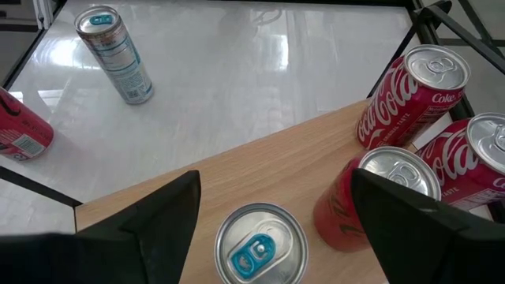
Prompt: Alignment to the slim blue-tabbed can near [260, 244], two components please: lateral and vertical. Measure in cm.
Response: 0.5 centimetres to the left, 4.8 centimetres down.

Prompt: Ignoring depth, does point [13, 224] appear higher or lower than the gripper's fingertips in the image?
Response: Lower.

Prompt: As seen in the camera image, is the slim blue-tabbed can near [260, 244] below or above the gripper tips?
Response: Below.

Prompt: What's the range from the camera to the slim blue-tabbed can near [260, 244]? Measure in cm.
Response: 14.2 centimetres.

